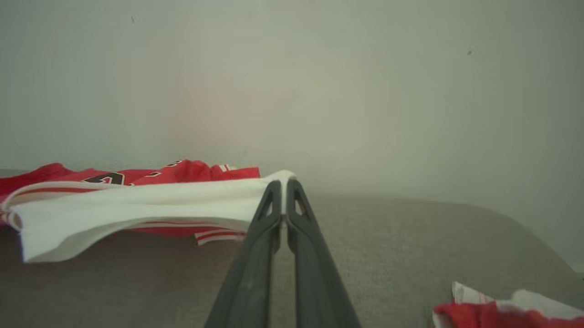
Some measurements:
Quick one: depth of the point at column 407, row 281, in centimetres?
I'd estimate 19.6 centimetres.
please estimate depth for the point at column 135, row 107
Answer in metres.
0.452 metres.
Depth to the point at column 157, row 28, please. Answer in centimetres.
Maybe 37.8 centimetres.
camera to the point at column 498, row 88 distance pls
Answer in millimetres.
Its depth is about 350 millimetres.
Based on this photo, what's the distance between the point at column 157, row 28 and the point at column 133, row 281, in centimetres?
approx 41.7 centimetres
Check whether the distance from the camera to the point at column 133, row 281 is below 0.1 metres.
No.
